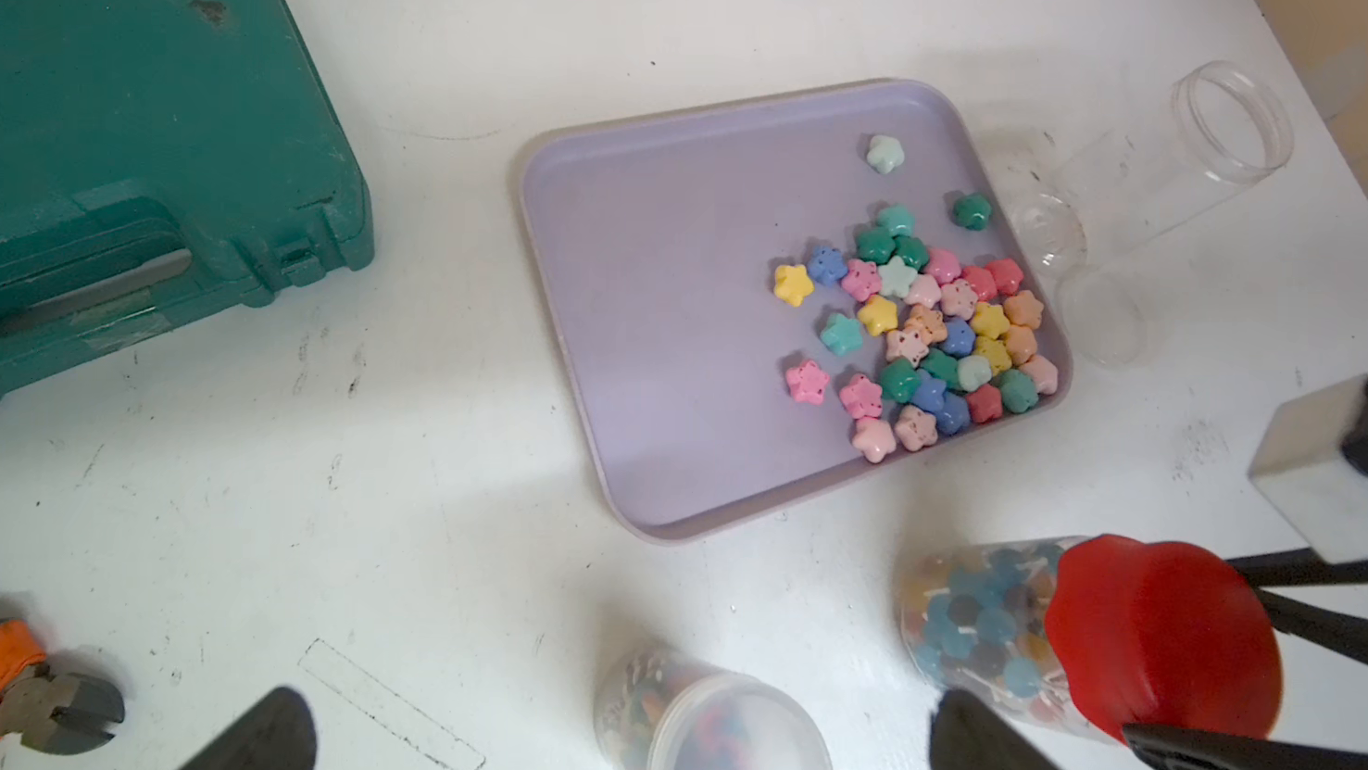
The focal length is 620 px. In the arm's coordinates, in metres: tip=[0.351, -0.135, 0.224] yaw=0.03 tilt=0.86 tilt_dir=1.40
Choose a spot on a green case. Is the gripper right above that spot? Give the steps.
Green case: at (48, 158)
Going straight down, the gripper lands at: (521, 658)
Gap right in the picture ≈ -0.204 m
Gap up in the picture ≈ 0.178 m
Picture right, in the arm's axes = (cos(yaw), sin(yaw)) = (cos(0.03), sin(0.03)) = (1.000, 0.030)
Picture up, in the arm's axes = (-sin(yaw), cos(yaw)) = (-0.030, 1.000)
Move = gap right * picture right + gap up * picture up = -0.204 * (1.000, 0.030) + 0.178 * (-0.030, 1.000) = (-0.209, 0.172) m
Target = tip + move = (0.351, -0.135) + (-0.209, 0.172) = (0.142, 0.037) m
Distance to move = sqrt((-0.209)^2 + 0.172^2) = 0.271 m
Lined up (within 0.02 m)? 0.271 >= 0.02, so no
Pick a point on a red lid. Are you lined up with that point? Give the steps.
Red lid: at (1160, 634)
Going straight down, the gripper lands at: (521, 658)
Gap right in the picture ≈ 0.194 m
Gap up in the picture ≈ 0.009 m
Picture right, in the arm's axes = (cos(yaw), sin(yaw)) = (cos(0.03), sin(0.03)) = (1.000, 0.030)
Picture up, in the arm's axes = (-sin(yaw), cos(yaw)) = (-0.030, 1.000)
Move = gap right * picture right + gap up * picture up = 0.194 * (1.000, 0.030) + 0.009 * (-0.030, 1.000) = (0.194, 0.015) m
Target = tip + move = (0.351, -0.135) + (0.194, 0.015) = (0.545, -0.120) m
Distance to move = sqrt(0.194^2 + 0.015^2) = 0.195 m
Lined up (within 0.02 m)? 0.195 >= 0.02, so no
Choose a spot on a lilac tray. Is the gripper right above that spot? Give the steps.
Lilac tray: at (666, 208)
Going straight down, the gripper lands at: (521, 658)
Gap right in the picture ≈ 0.071 m
Gap up in the picture ≈ 0.226 m
Picture right, in the arm's axes = (cos(yaw), sin(yaw)) = (cos(0.03), sin(0.03)) = (1.000, 0.030)
Picture up, in the arm's axes = (-sin(yaw), cos(yaw)) = (-0.030, 1.000)
Move = gap right * picture right + gap up * picture up = 0.071 * (1.000, 0.030) + 0.226 * (-0.030, 1.000) = (0.064, 0.228) m
Target = tip + move = (0.351, -0.135) + (0.064, 0.228) = (0.415, 0.093) m
Distance to move = sqrt(0.064^2 + 0.228^2) = 0.237 m
Lined up (within 0.02 m)? 0.237 >= 0.02, so no
